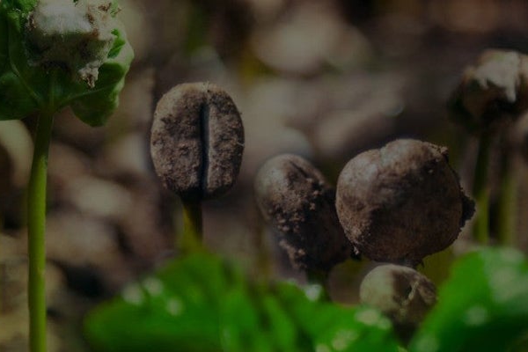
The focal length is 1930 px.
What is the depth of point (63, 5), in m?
0.161
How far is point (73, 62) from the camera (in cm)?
16.2
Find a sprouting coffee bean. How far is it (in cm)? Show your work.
Position in the image: (401, 201)
Edges: (335, 204), (472, 201)
Apparent size = √((472 - 335)² + (204 - 201)²) = 137 px
True size ≈ 1.2 cm
Depth = focal length · true size / apparent size = 1930 · 1.2 / 137 = 16.9 cm
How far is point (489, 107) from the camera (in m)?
0.179
